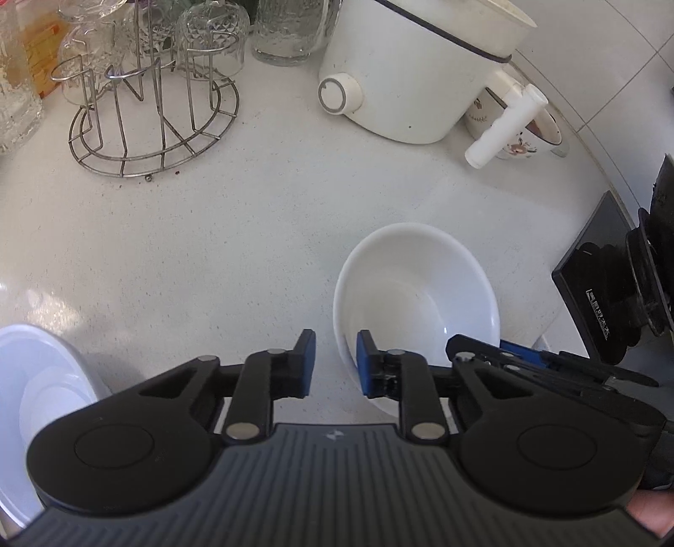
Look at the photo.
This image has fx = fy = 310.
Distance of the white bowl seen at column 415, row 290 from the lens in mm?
214
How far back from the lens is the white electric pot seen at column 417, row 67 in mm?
213
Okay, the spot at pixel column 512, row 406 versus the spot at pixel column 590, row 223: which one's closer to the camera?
spot at pixel column 512, row 406
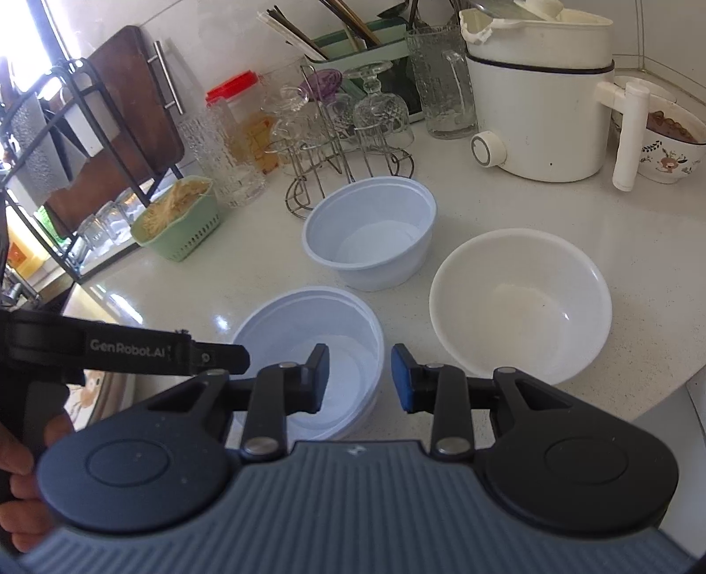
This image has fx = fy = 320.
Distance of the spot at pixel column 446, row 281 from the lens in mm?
209
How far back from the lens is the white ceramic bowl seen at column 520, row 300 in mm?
221
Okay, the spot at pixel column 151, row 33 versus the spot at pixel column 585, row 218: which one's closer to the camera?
spot at pixel column 585, row 218
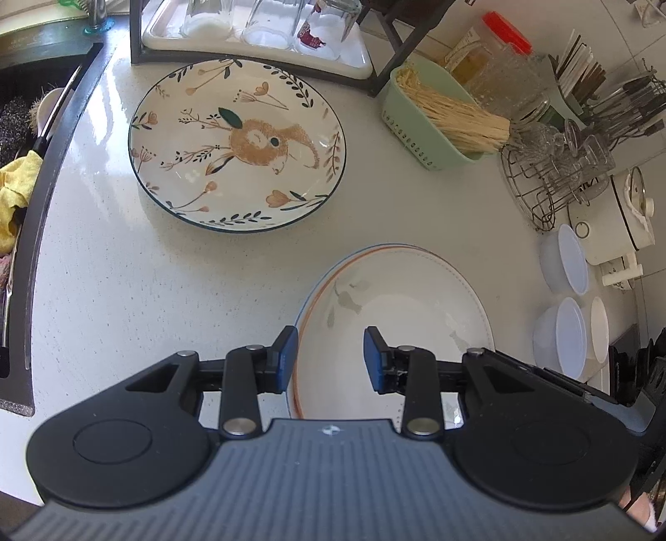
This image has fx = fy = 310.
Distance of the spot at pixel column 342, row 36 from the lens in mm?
293
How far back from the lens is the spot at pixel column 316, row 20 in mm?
277
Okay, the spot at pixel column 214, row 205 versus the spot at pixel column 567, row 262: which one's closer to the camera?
spot at pixel column 214, row 205
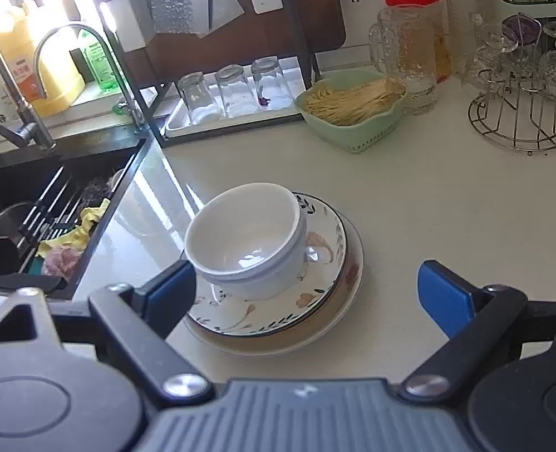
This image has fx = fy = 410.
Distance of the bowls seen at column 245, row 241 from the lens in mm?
439
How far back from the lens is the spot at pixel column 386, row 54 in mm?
548
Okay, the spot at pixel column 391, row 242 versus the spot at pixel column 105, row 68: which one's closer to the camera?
spot at pixel column 391, row 242
